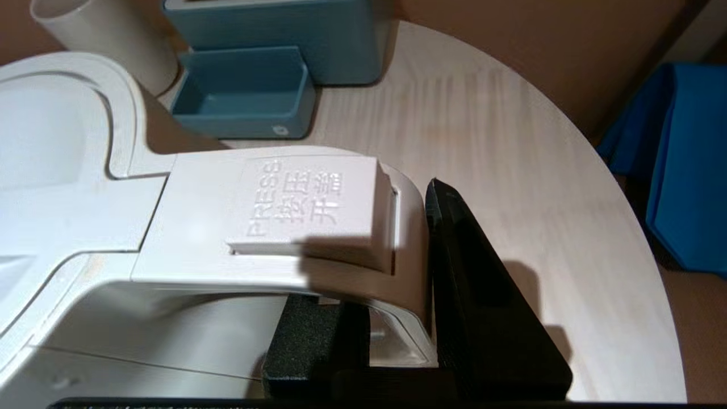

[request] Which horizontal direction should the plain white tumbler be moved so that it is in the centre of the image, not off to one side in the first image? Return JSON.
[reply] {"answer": "right"}
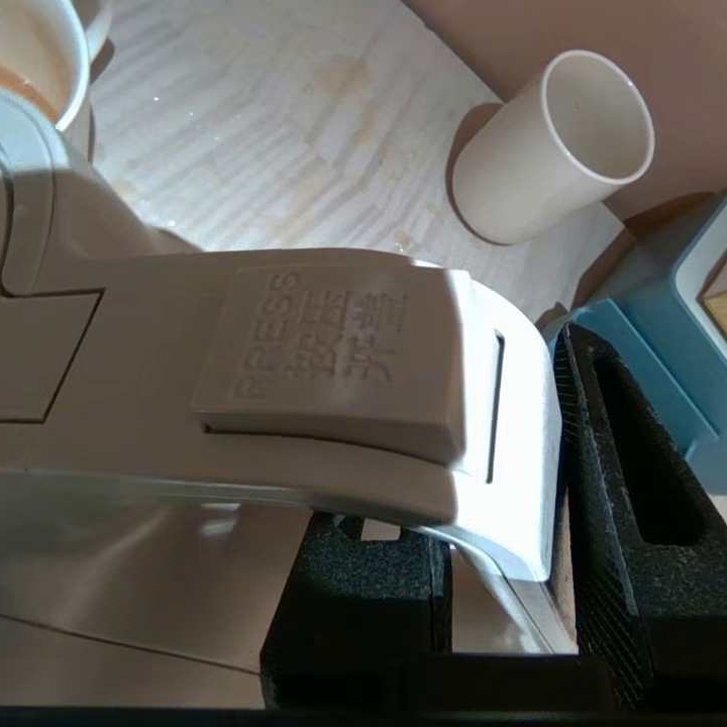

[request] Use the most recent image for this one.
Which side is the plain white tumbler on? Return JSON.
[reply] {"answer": "right"}
